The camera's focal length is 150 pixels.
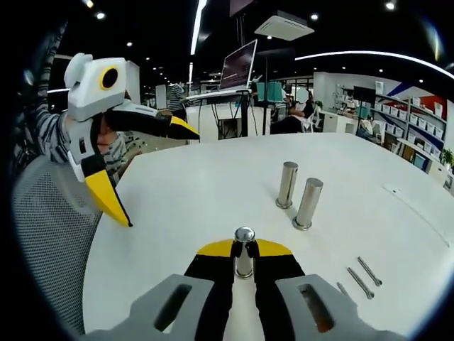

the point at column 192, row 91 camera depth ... 4.26 m
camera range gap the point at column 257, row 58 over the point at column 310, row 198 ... 1.35 m
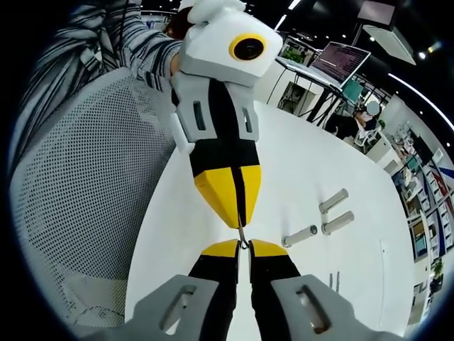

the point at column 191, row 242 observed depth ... 0.17 m
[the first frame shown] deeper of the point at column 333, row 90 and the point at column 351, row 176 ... the point at column 333, row 90
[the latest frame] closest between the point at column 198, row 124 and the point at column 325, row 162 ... the point at column 198, row 124
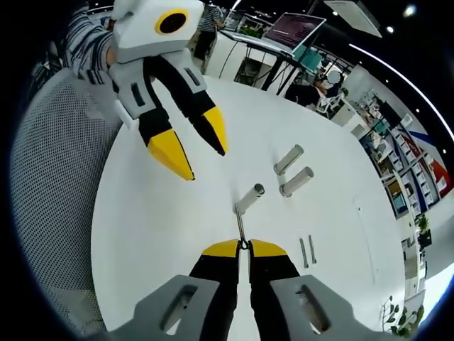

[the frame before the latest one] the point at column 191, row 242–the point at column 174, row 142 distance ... 0.19 m
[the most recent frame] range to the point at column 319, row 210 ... 0.26 m
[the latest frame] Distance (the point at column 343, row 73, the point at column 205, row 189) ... 6.25 m
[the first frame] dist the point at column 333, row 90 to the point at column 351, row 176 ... 5.76 m
